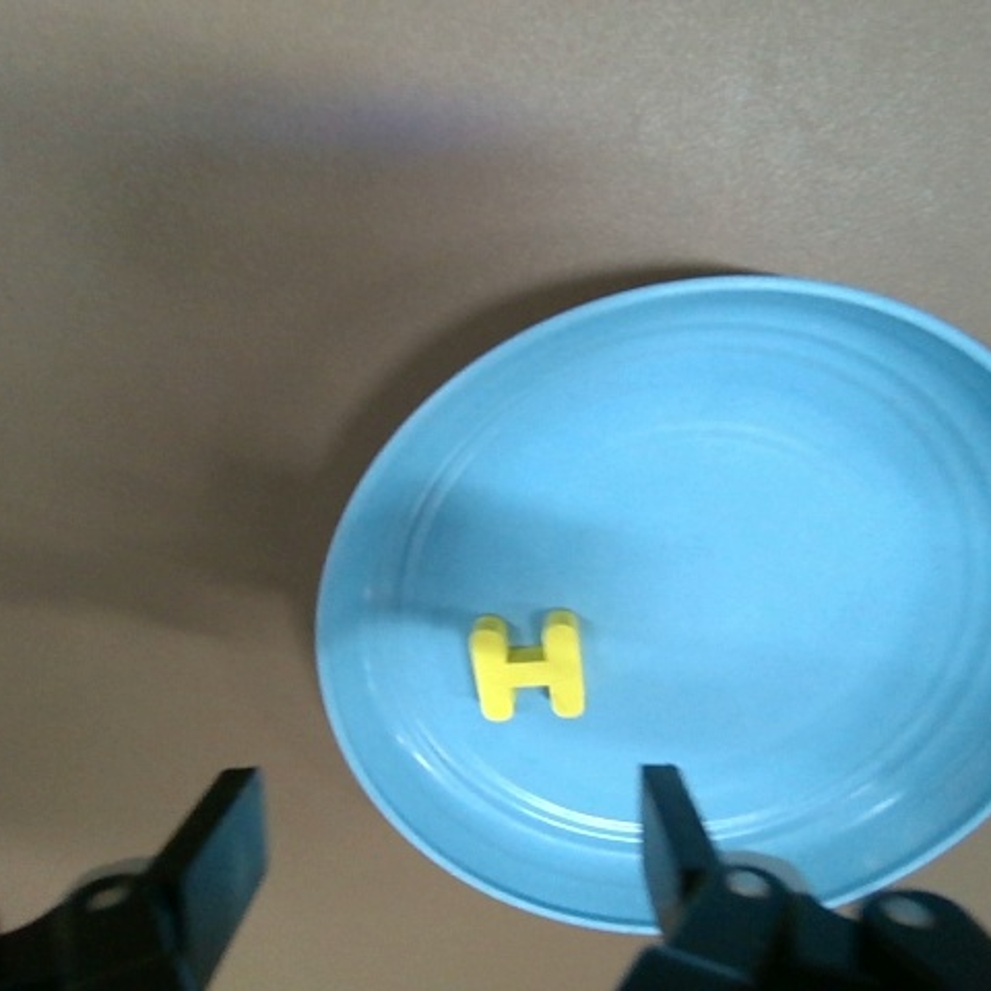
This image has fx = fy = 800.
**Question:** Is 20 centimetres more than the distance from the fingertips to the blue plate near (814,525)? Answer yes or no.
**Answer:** yes

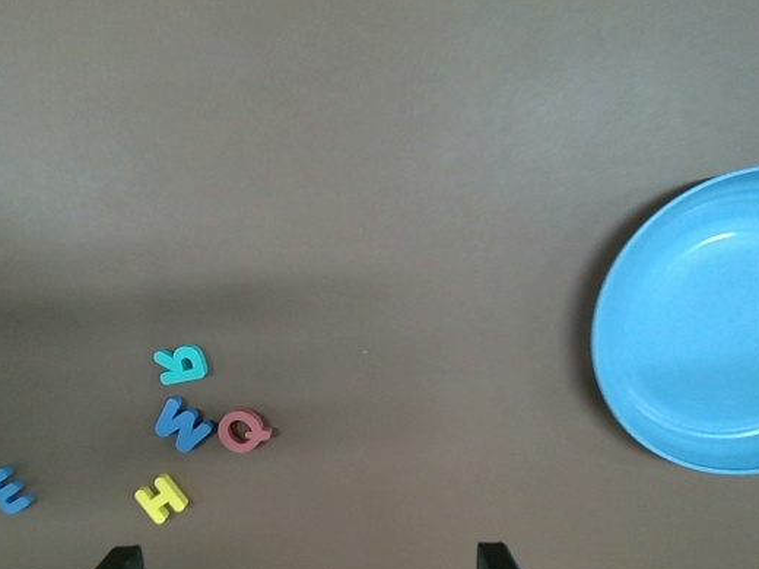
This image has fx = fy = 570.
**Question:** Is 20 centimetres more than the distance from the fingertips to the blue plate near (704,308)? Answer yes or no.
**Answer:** no

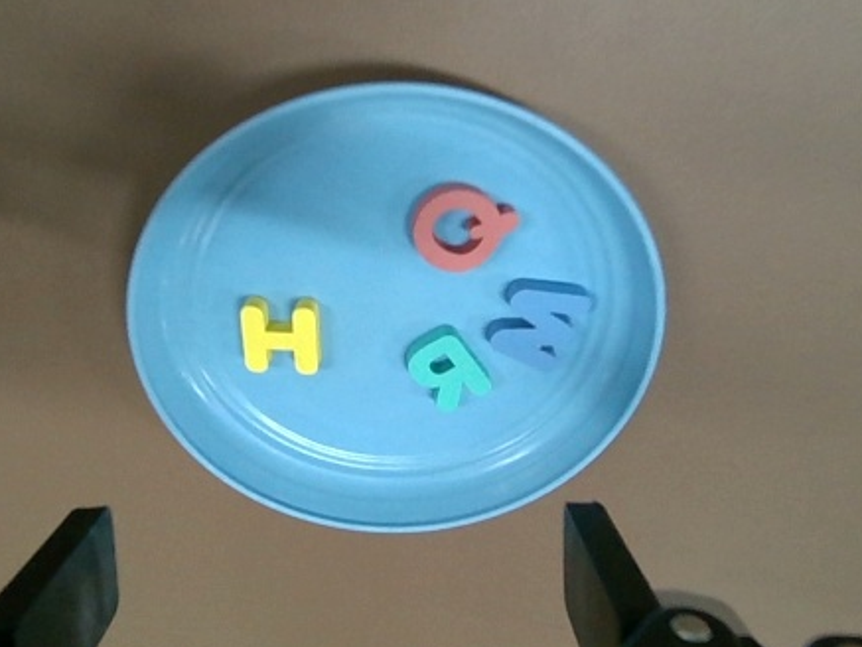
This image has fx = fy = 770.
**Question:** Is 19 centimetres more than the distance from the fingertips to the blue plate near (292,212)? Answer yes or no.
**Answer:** yes

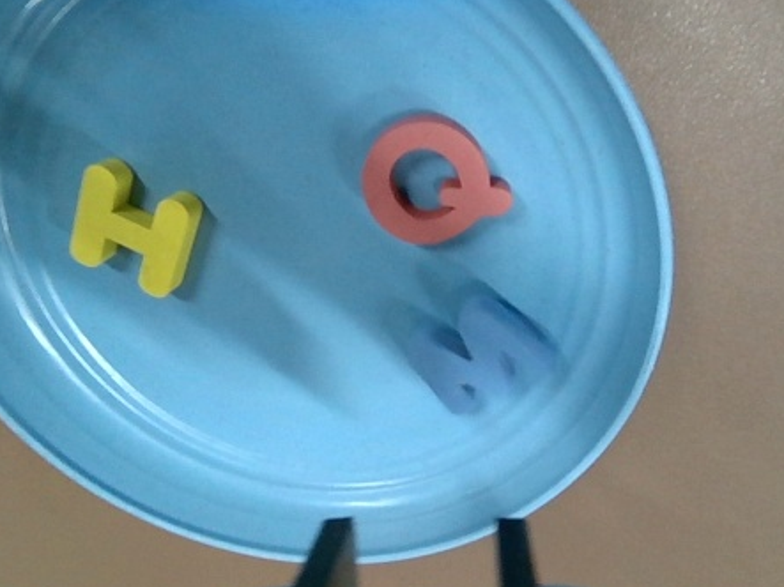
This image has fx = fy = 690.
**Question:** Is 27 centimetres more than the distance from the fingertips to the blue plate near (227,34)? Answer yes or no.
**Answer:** yes

